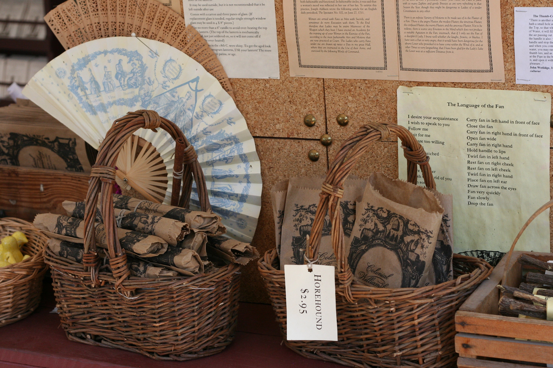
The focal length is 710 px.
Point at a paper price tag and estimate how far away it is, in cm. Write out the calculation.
Pixel: (311, 303)
Opposite edges: (306, 265), (314, 339)
Apparent span = √((314 − 306)² + (339 − 265)²) = 74 px
Physical span ≈ 9.1 cm
Depth = focal length × physical span ÷ apparent span = 710 × 9.1 ÷ 74 = 87.3 cm
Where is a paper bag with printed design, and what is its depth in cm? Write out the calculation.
Pixel: (394, 234)
Opposite edges: (386, 287), (402, 181)
Apparent span = √((402 − 386)² + (287 − 181)²) = 107 px
Physical span ≈ 13.5 cm
Depth = focal length × physical span ÷ apparent span = 710 × 13.5 ÷ 107 = 89.6 cm
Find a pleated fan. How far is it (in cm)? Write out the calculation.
Pixel: (176, 99)
Opposite edges: (61, 54), (260, 187)
Apparent span = √((260 − 61)² + (187 − 54)²) = 239 px
Physical span ≈ 37.1 cm
Depth = focal length × physical span ÷ apparent span = 710 × 37.1 ÷ 239 = 110.2 cm
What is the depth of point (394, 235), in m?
0.889
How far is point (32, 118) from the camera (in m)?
1.206
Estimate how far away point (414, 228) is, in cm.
87.3
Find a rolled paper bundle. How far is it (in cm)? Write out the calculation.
Pixel: (78, 232)
Opposite edges: (34, 219), (166, 249)
Apparent span = √((166 − 34)² + (249 − 219)²) = 135 px
Physical span ≈ 17.7 cm
Depth = focal length × physical span ÷ apparent span = 710 × 17.7 ÷ 135 = 93.1 cm
